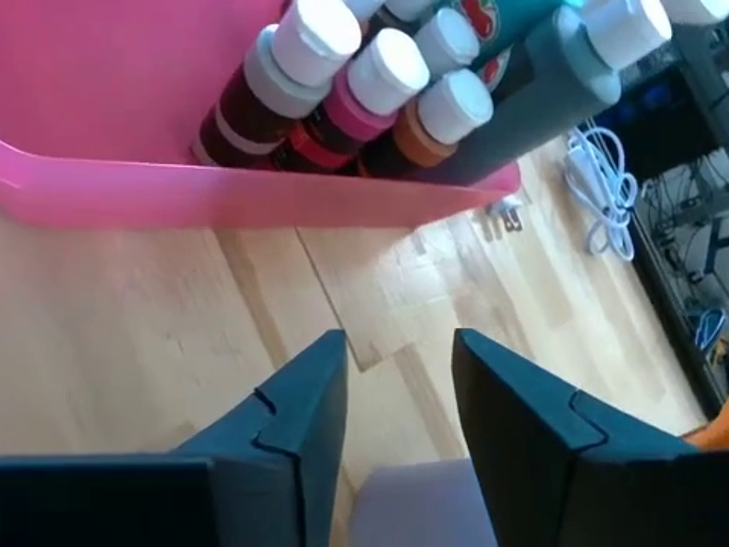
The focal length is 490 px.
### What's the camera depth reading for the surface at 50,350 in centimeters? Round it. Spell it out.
Eighteen centimetres.

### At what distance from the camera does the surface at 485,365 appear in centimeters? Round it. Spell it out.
Nine centimetres.

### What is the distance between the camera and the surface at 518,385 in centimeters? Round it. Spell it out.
Eight centimetres.

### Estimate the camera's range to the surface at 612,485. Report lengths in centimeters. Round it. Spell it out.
Five centimetres.

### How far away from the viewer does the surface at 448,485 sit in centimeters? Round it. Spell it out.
Nineteen centimetres.

